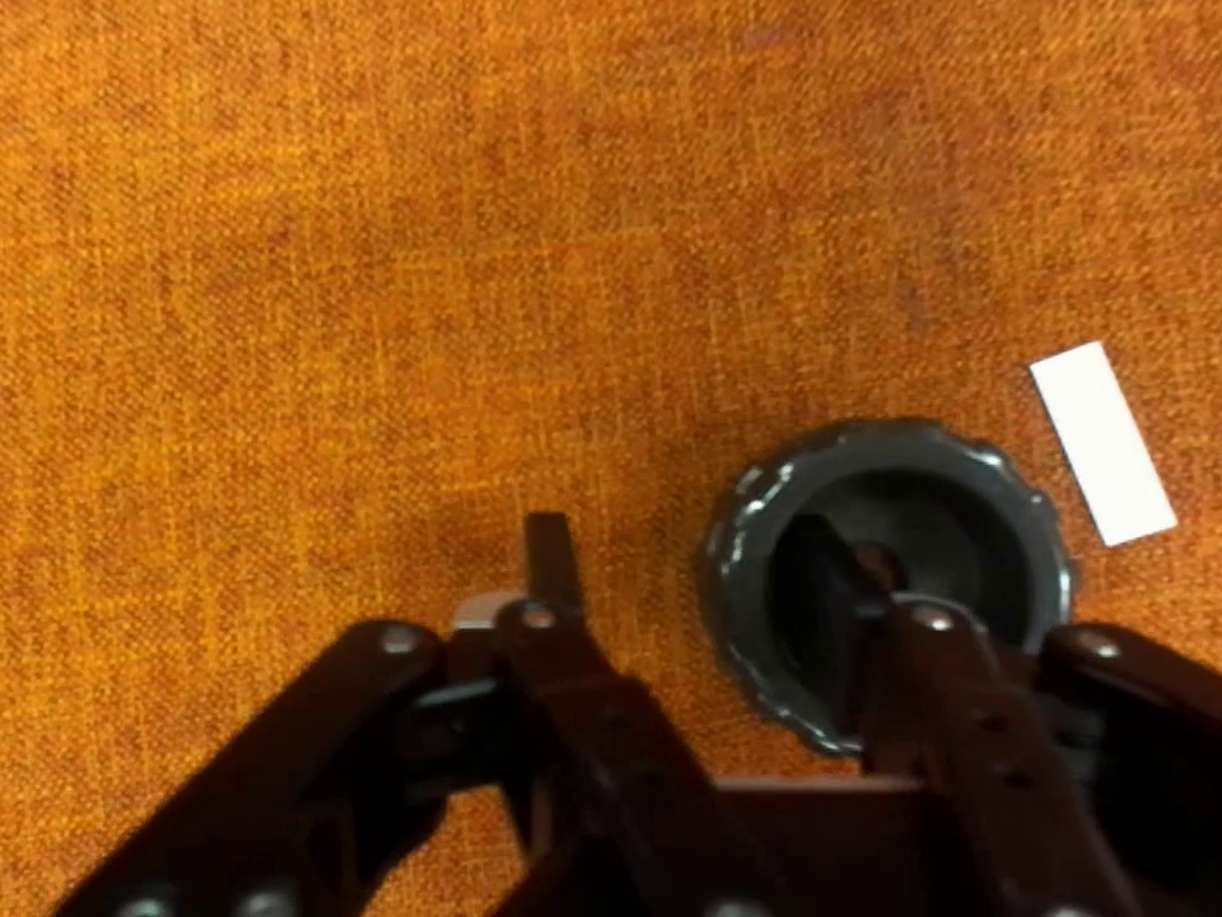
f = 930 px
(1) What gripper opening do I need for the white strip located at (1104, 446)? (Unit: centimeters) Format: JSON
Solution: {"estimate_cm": 1.4}
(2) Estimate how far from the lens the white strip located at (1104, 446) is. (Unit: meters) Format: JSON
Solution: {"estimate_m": 0.172}
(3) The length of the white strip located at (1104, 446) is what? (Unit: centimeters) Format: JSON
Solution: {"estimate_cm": 3.7}
